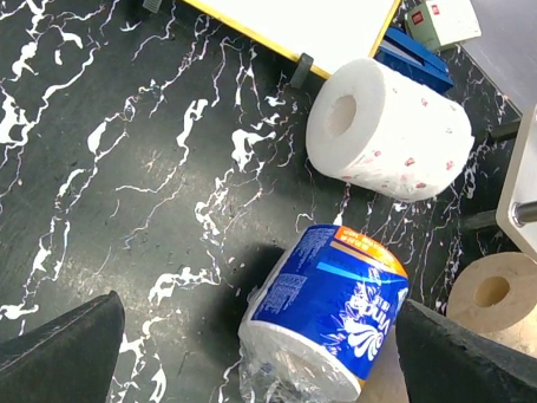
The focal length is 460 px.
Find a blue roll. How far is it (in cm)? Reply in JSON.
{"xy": [329, 316], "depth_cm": 32.6}
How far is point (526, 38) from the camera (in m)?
0.621
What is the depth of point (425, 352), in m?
0.120
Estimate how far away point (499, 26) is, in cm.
62.2
